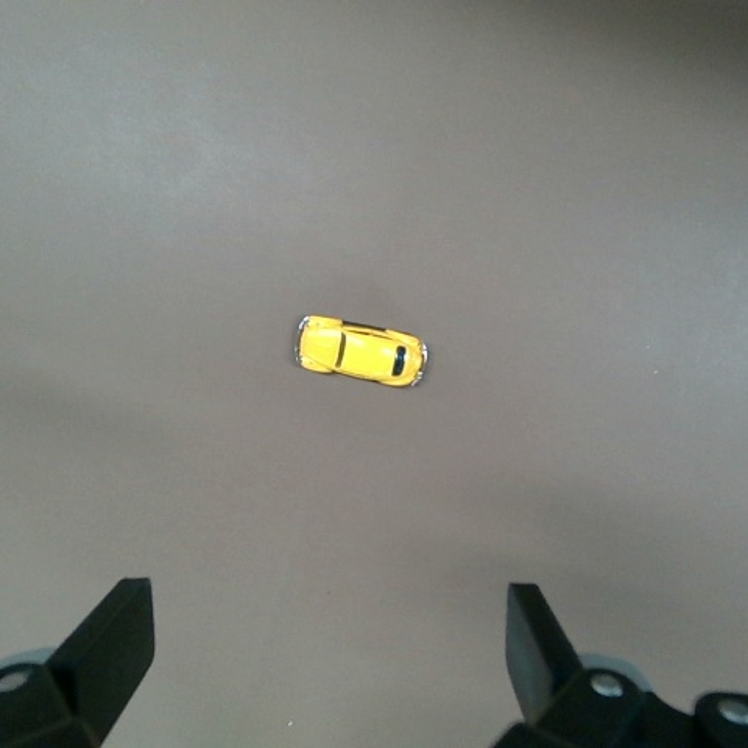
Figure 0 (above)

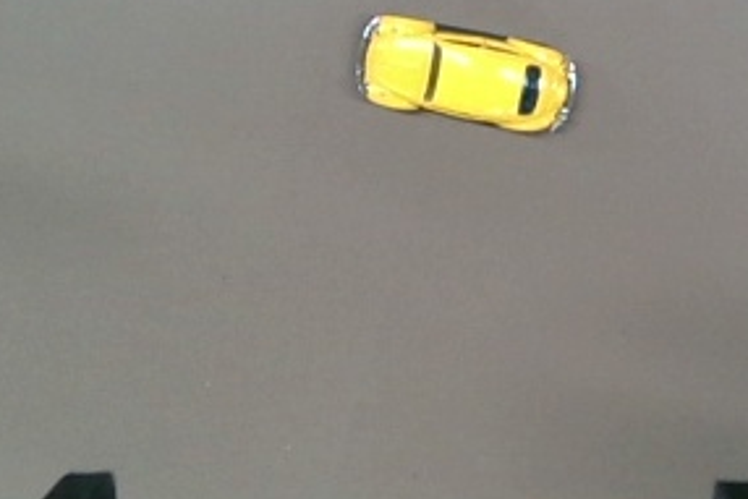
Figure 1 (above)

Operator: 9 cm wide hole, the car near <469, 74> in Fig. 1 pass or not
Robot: yes
